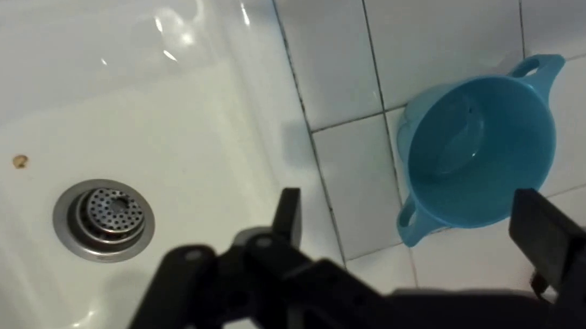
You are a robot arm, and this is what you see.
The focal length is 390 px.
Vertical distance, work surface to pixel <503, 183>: 4.6 centimetres.
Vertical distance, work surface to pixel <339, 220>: 0.0 centimetres.
